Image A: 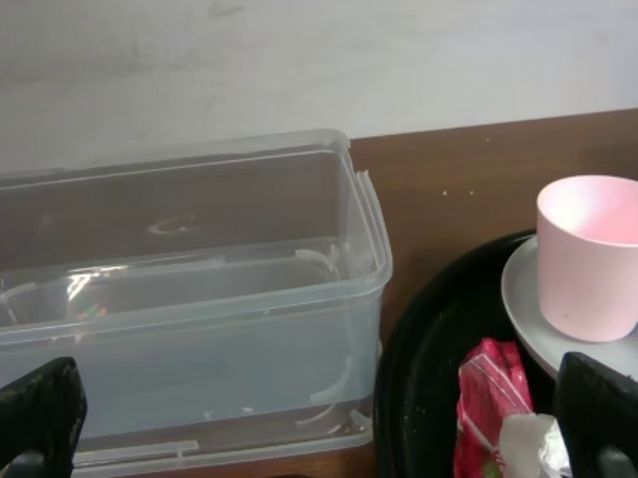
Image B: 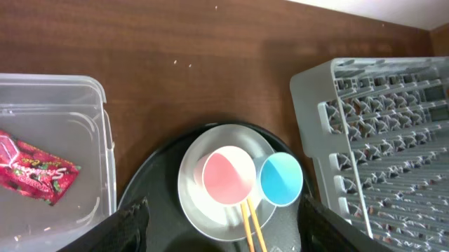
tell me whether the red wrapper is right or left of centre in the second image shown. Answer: Left
